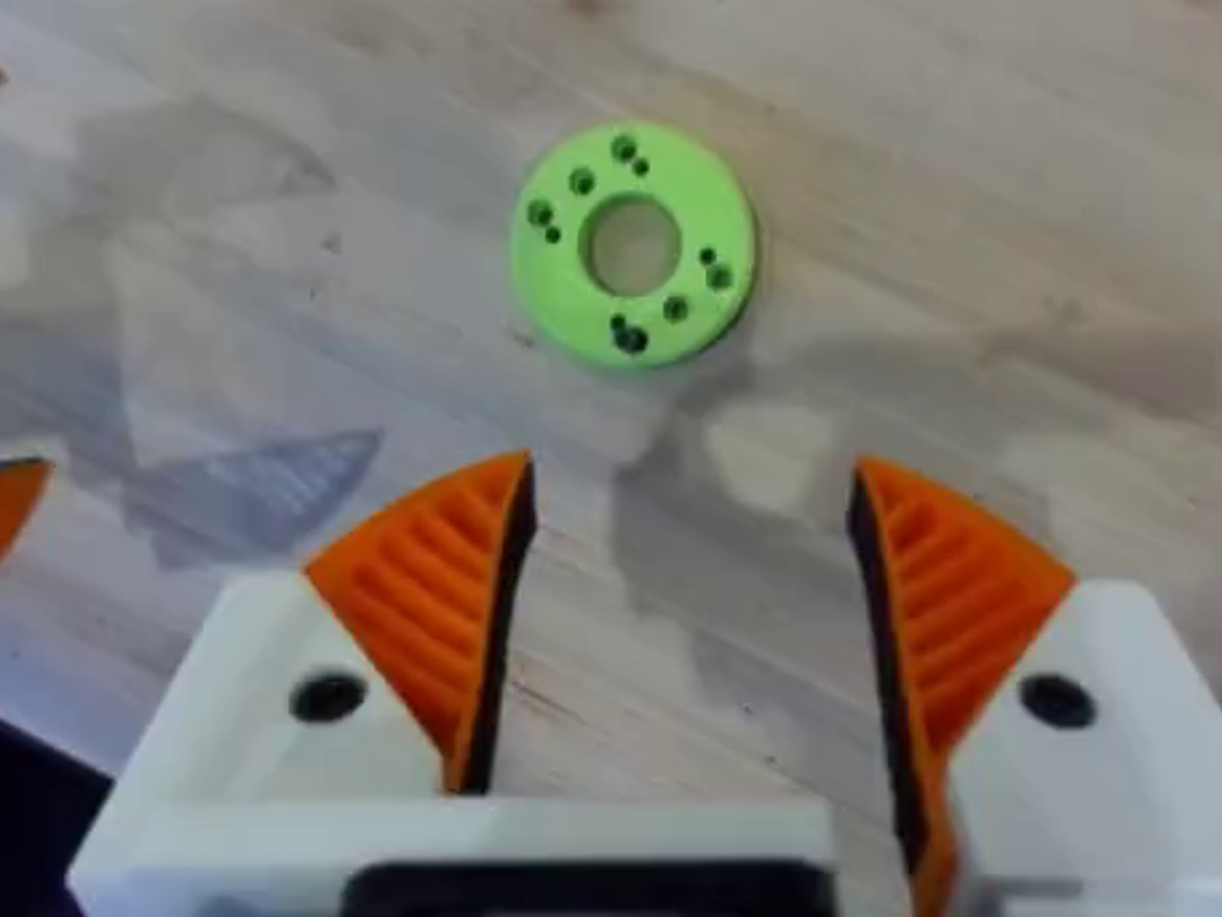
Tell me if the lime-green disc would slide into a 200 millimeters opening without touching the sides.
Yes.
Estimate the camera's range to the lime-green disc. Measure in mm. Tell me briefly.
364 millimeters or so.
